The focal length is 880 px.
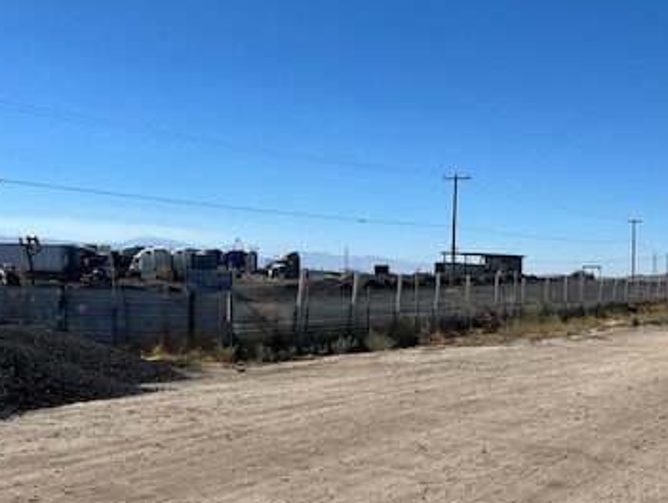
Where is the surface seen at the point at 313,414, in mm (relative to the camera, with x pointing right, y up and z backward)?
(-281, -2241, -12092)

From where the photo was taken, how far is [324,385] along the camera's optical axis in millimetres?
15453

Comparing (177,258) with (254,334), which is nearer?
(254,334)

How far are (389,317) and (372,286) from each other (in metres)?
1.67

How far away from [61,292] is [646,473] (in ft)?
53.3

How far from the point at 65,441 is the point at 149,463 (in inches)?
66.7

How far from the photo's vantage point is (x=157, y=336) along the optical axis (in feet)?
71.0

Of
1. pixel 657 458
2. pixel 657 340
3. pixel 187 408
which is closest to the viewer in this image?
pixel 657 458

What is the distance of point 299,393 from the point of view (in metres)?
14.4

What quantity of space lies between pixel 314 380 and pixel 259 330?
6027 mm

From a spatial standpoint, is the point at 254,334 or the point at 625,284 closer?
the point at 254,334

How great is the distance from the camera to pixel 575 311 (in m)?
43.7

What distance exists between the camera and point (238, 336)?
21.9 meters

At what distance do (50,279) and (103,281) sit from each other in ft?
9.53

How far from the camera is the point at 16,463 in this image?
8.99m

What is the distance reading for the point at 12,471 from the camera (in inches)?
340

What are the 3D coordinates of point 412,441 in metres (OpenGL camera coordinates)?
(0.91, -2.21, -10.16)

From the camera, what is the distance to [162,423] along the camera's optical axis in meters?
11.3

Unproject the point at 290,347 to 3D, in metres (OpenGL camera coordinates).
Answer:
(-1.08, -2.43, -22.23)

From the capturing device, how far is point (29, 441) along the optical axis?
33.5 feet

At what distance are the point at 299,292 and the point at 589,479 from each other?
1540 cm

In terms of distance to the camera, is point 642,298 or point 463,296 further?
point 642,298

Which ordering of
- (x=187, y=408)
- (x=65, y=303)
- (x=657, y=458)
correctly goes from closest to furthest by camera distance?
(x=657, y=458) → (x=187, y=408) → (x=65, y=303)
